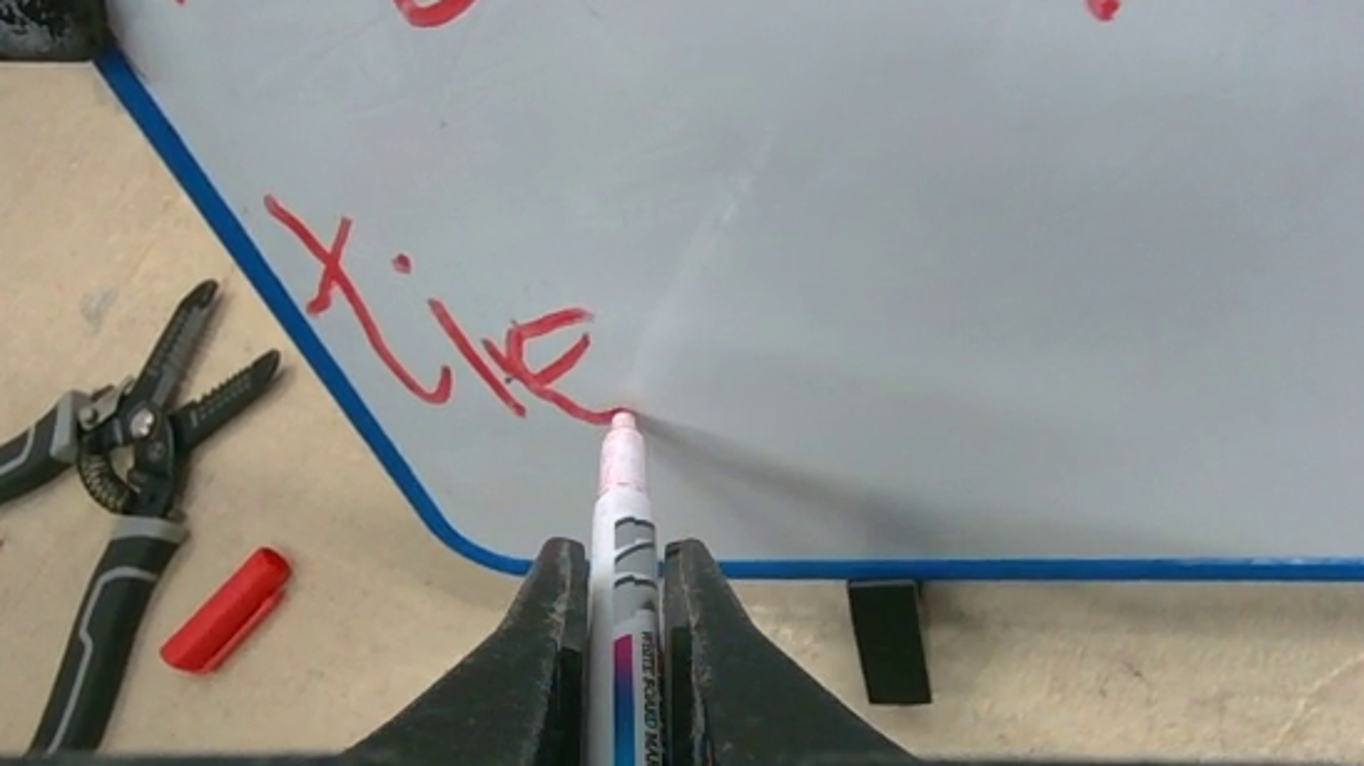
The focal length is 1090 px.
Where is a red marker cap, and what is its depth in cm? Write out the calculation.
Pixel: (230, 615)
Endpoints: (179, 667), (285, 558)
Span in the image = √((285 − 179)² + (667 − 558)²) = 152 px
Real span ≈ 4.2 cm
Depth = focal length × real span / span in the image = 1090 × 4.2 / 152 = 30.1 cm
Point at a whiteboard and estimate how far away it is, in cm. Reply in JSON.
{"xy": [1074, 180], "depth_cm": 14.5}
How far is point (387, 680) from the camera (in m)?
0.282
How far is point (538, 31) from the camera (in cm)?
14.7
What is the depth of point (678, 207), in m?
0.164
